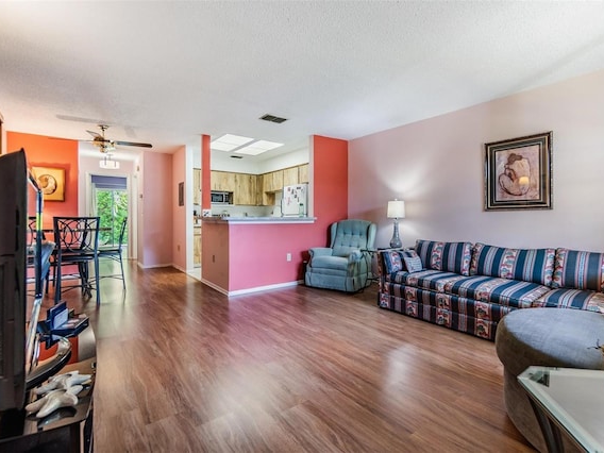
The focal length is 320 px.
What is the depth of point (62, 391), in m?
0.88
